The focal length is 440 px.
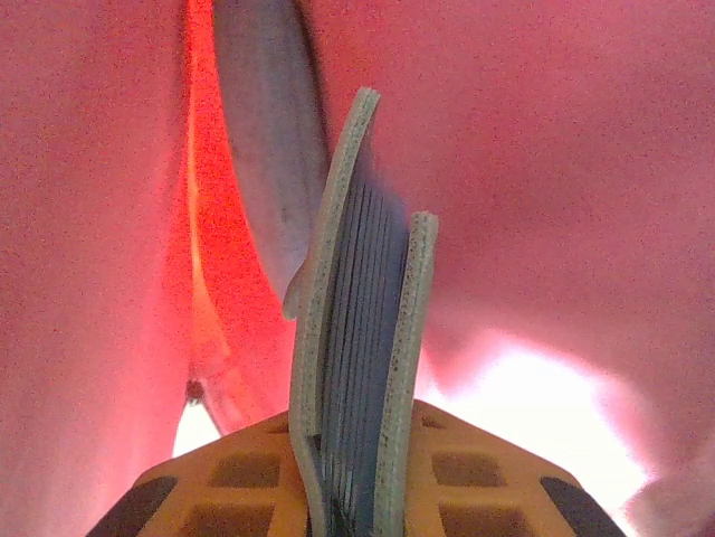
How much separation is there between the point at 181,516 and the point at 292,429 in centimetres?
1.7

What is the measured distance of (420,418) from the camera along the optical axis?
0.08 metres

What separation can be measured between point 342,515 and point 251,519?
13 mm

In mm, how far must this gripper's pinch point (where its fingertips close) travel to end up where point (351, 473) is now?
35

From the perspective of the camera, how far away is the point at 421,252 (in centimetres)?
6.5

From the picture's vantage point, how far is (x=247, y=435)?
76 millimetres

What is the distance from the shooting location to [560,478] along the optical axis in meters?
0.06

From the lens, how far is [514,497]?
59 millimetres

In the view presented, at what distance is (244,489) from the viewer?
0.197 feet

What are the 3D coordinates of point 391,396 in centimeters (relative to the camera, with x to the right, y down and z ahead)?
(0.5, 1.8, 6.0)

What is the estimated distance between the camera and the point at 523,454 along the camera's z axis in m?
0.07

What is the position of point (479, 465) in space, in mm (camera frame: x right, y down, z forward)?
(20, 32, 70)

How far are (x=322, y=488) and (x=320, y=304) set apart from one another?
0.02m

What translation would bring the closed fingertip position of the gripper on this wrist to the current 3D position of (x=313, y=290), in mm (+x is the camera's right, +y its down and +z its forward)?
(-6, -31, -35)

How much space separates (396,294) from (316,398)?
0.02 metres

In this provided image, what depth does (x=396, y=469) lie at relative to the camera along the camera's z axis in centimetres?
5.7

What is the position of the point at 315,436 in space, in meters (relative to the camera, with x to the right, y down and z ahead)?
(-0.005, 0.023, 0.059)

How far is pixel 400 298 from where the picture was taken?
6.5cm
